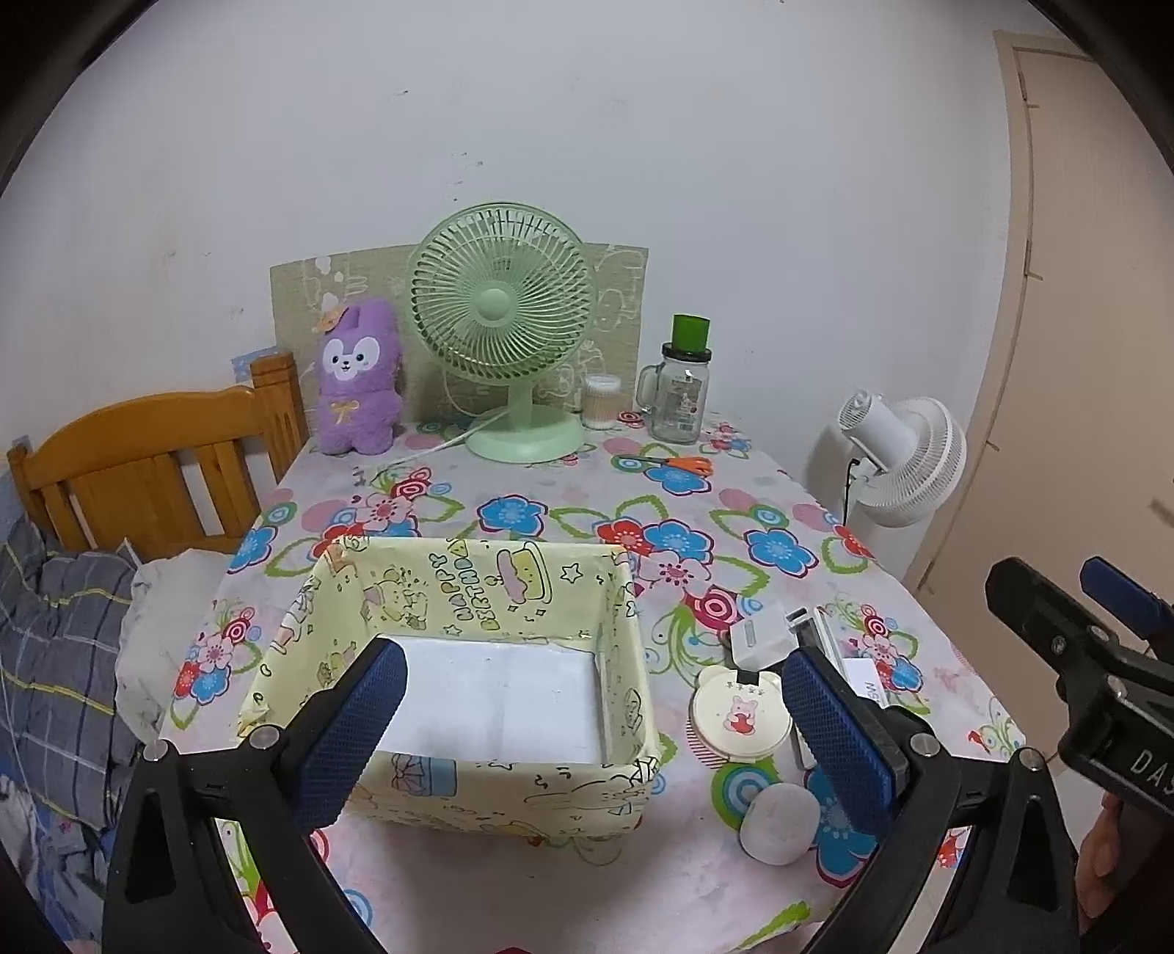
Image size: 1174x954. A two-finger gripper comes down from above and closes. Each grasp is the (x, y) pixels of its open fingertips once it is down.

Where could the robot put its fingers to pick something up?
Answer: [[743, 787], [811, 867]]

